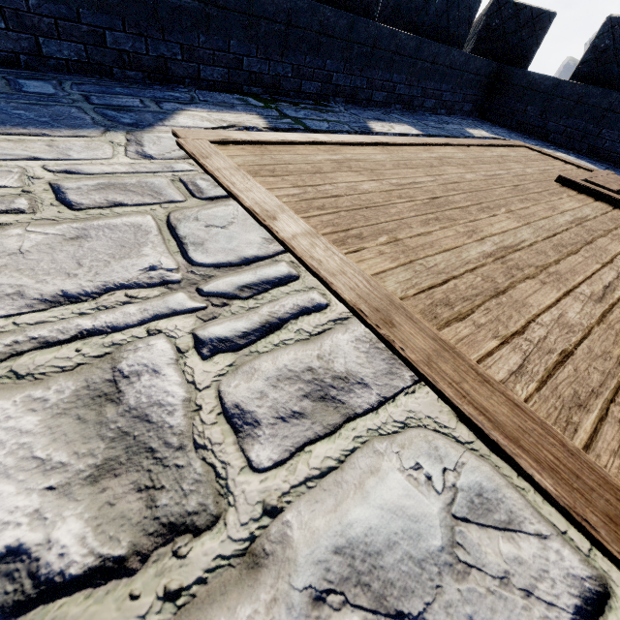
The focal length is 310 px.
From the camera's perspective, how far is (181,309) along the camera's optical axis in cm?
104

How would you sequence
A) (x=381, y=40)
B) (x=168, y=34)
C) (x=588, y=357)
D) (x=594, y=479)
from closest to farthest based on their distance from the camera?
(x=594, y=479), (x=588, y=357), (x=168, y=34), (x=381, y=40)

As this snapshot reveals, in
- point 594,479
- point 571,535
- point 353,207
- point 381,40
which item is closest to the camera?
point 571,535

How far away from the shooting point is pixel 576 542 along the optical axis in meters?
0.74

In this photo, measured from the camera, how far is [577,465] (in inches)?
33.8

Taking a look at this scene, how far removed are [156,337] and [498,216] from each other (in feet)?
8.36

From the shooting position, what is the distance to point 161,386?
826mm

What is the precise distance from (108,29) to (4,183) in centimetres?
273

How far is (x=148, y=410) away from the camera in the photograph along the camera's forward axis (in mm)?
772

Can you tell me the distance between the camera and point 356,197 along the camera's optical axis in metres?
2.11

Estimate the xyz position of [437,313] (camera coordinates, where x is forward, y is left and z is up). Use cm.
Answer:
(132, -54, -1)

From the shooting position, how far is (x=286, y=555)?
62cm

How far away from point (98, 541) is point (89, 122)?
259 cm

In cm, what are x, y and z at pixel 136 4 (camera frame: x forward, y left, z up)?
(298, 167, 294)

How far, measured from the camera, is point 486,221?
2.27m

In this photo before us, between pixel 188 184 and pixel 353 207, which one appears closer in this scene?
pixel 188 184

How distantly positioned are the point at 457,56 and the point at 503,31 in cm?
196

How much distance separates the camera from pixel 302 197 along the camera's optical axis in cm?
194

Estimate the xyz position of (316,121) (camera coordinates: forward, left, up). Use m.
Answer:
(3.60, -0.07, 2.19)

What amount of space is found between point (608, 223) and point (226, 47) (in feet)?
14.6

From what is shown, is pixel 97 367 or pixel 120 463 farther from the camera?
pixel 97 367

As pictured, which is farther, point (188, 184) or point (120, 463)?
point (188, 184)

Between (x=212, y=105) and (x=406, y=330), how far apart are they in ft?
10.8
